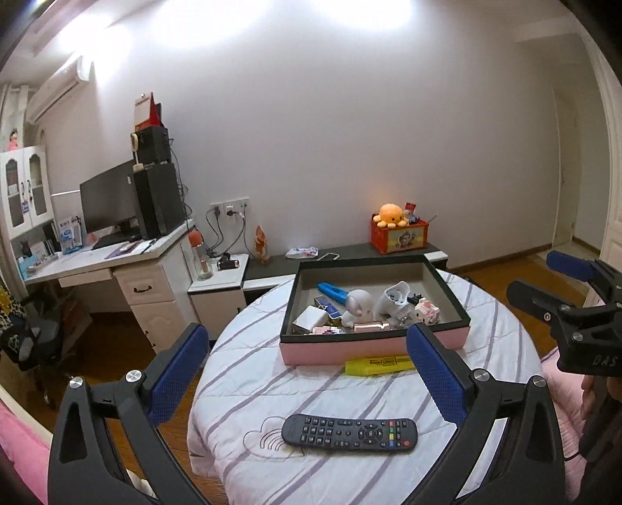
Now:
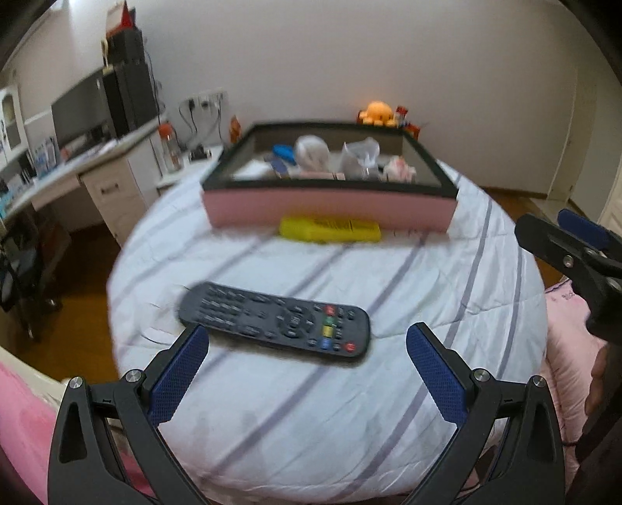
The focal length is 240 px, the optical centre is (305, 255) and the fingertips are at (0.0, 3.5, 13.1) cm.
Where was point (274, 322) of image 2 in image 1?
[357, 436]
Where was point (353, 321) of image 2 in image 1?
[406, 427]
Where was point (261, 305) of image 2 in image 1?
[346, 427]
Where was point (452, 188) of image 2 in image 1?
[466, 318]
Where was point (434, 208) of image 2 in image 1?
[453, 335]
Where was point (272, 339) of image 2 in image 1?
[357, 446]
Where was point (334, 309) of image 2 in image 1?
[393, 422]
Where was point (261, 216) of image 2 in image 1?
[328, 360]
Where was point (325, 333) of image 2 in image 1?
[390, 438]
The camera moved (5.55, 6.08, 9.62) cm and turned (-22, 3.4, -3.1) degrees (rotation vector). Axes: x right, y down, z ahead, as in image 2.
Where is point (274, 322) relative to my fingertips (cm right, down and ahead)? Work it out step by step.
In image 1: (357, 436)
Lens distortion: too large to triangulate
Depth by eye ≈ 16.6 cm
Right of the camera ≈ -2.2 cm
Down from the camera ≈ 4.8 cm
From the fingertips = (right, down, depth) - fingertips = (-2.2, 4.8, 16.6) - (0.0, 3.5, 13.1) = (-2.2, 1.3, 3.5) cm
If I closed now, would that point be between the fingertips? no
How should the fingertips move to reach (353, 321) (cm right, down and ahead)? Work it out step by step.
In image 1: (406, 427)
Lens distortion: too large to triangulate
Depth by eye ≈ 16.6 cm
Right of the camera ≈ 3.5 cm
Down from the camera ≈ 4.7 cm
From the fingertips = (right, down, depth) - fingertips = (3.5, 4.7, 16.6) - (0.0, 3.5, 13.1) = (3.5, 1.2, 3.5) cm
If I closed now, would that point be between the fingertips? no
